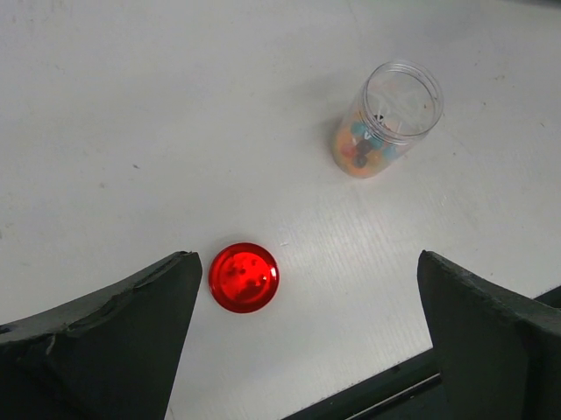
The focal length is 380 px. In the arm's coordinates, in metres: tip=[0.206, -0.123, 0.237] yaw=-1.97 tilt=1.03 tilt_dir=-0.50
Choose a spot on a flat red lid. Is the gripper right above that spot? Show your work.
Flat red lid: pixel (244, 278)
Going straight down, the gripper lands at: (272, 266)
Error right in the picture ≈ -0.025 m
Error up in the picture ≈ -0.012 m
Picture right, in the arm's axes = (cos(yaw), sin(yaw)) = (cos(-1.97), sin(-1.97)) = (-0.389, -0.921)
Picture up, in the arm's axes = (-sin(yaw), cos(yaw)) = (0.921, -0.389)
Move = error right × picture right + error up × picture up = -0.025 × (-0.389, -0.921) + (-0.012) × (0.921, -0.389) = (-0.001, 0.028) m
Target = tip + move = (0.206, -0.123) + (-0.001, 0.028) = (0.205, -0.095) m
Distance to move = √((-0.001)² + 0.028²) = 0.028 m
Lined up (within 0.02 m)? 0.028 ≥ 0.02, so no
